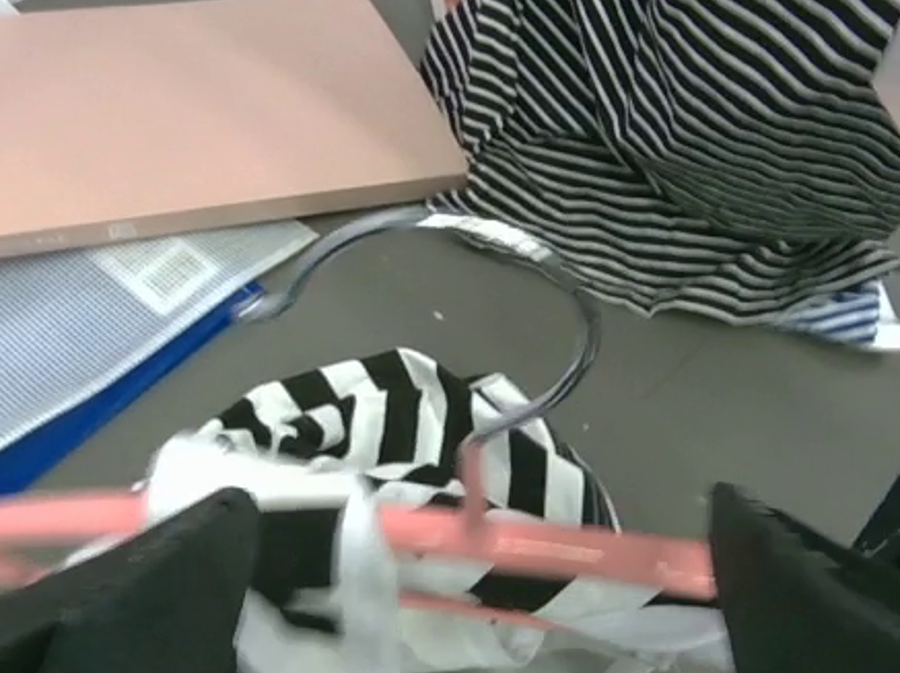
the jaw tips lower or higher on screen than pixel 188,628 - Higher.
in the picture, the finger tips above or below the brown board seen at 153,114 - Below.
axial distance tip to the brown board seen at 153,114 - 36.4 centimetres.
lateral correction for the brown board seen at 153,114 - Left 19.8 centimetres.
